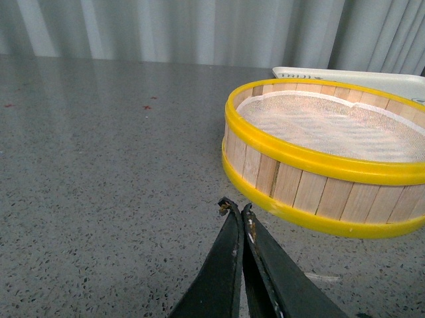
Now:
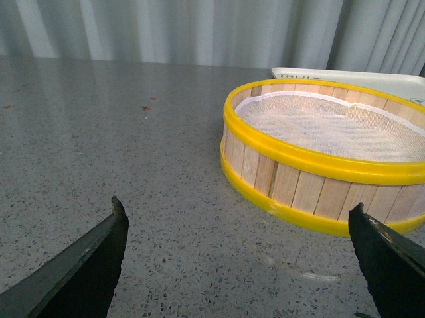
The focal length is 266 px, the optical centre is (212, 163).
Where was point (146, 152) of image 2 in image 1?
[147, 152]
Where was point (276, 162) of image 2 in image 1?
[278, 162]
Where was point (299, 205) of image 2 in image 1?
[300, 204]
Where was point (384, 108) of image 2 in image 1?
[386, 108]
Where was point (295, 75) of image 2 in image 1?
[297, 75]
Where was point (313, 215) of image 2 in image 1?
[314, 215]
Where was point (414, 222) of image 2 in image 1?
[416, 223]
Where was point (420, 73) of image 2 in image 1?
[421, 73]
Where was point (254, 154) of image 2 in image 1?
[256, 154]
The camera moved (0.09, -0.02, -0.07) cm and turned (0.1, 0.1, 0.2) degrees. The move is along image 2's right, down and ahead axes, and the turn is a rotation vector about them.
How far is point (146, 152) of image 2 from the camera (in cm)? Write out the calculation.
Match in image 1: (147, 152)
Lens distortion: small
Corrected for the turn = (147, 152) rotated by (-0.1, -0.1, -0.2) degrees = (146, 153)
Parallax in y = 153 - 152 = 1 px, too small to triangulate
Estimated depth ~ 30.3 cm
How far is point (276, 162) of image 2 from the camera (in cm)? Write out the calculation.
Match in image 1: (278, 162)
Lens distortion: small
Corrected for the turn = (278, 162) rotated by (-0.1, -0.1, -0.2) degrees = (278, 162)
Parallax in x = 278 - 276 = 2 px, too small to triangulate
Estimated depth ~ 20.0 cm
